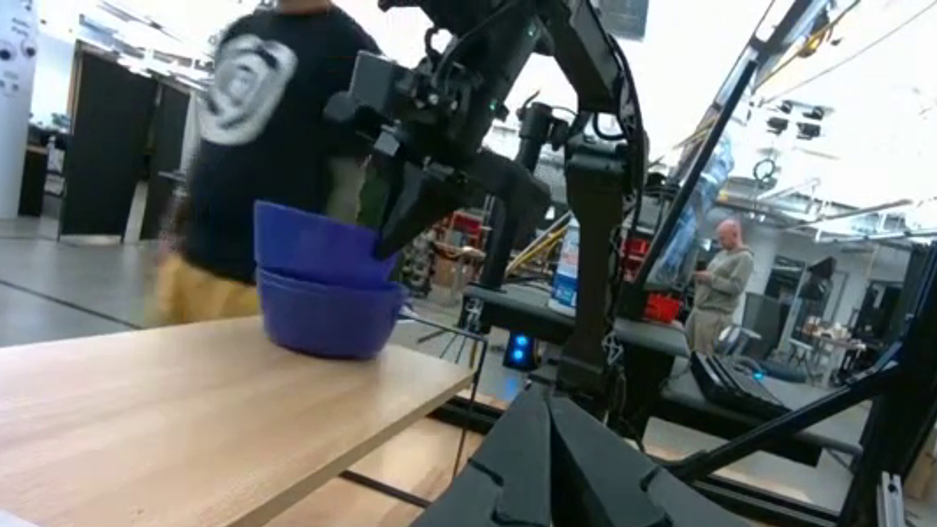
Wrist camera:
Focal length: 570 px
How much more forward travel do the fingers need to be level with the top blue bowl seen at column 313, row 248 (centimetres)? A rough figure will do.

I'd say 32 cm.

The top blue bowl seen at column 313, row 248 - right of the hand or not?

No

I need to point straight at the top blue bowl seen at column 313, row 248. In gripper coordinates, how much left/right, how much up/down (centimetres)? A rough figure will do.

It's 15 cm to the left and 4 cm down.

